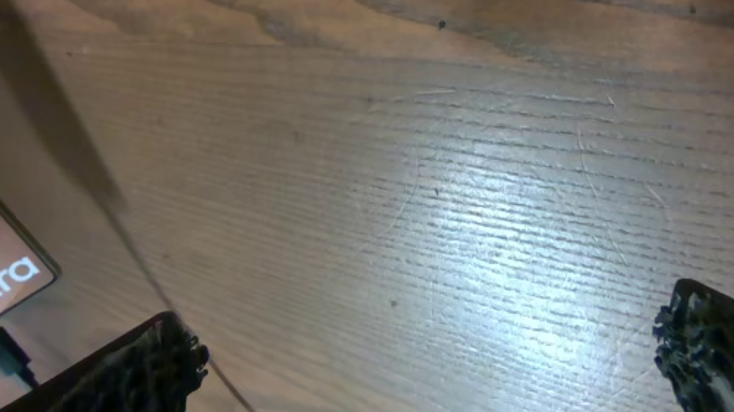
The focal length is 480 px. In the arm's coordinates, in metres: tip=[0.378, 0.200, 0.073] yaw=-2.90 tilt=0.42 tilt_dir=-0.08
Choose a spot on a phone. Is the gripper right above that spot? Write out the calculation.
Phone: at (2, 269)
Going straight down, the gripper lands at: (502, 200)
Offset right in the picture ≈ -0.222 m
Offset up in the picture ≈ -0.052 m
Picture right, in the arm's axes = (cos(yaw), sin(yaw)) = (cos(-2.90), sin(-2.90)) = (-0.971, -0.239)
Picture up, in the arm's axes = (-sin(yaw), cos(yaw)) = (0.239, -0.971)
Move = offset right × picture right + offset up × picture up = -0.222 × (-0.971, -0.239) + (-0.052) × (0.239, -0.971) = (0.203, 0.104) m
Goal = tip + move = (0.378, 0.200) + (0.203, 0.104) = (0.581, 0.304) m
Length of the move = √(0.203² + 0.104²) = 0.228 m
Lined up (within 0.02 m)? 0.228 ≥ 0.02, so no
